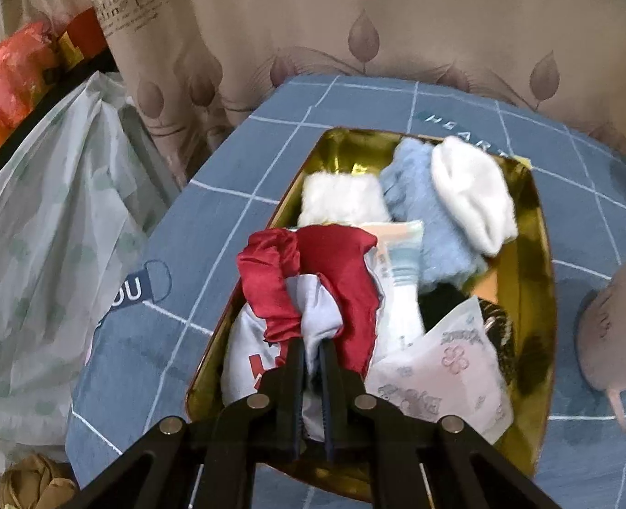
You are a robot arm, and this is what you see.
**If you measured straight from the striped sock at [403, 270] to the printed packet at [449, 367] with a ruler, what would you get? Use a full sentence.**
The 3D distance between the striped sock at [403, 270] and the printed packet at [449, 367] comes to 2.1 inches.

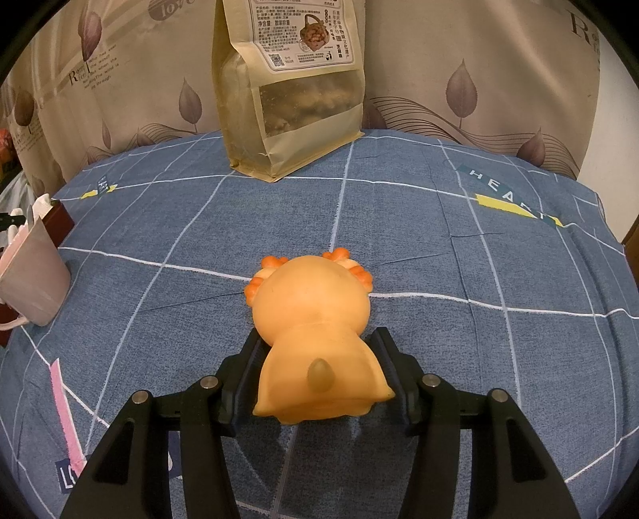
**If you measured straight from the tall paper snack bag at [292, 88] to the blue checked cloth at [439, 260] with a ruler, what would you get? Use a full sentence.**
The 3D distance between the tall paper snack bag at [292, 88] and the blue checked cloth at [439, 260] comes to 7.5 inches.

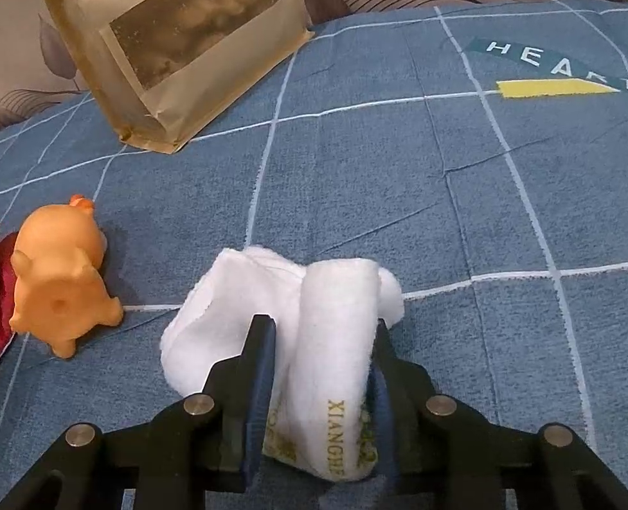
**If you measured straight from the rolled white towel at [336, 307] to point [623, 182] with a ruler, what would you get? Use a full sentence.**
The 3D distance between the rolled white towel at [336, 307] and point [623, 182] comes to 5.8 inches.

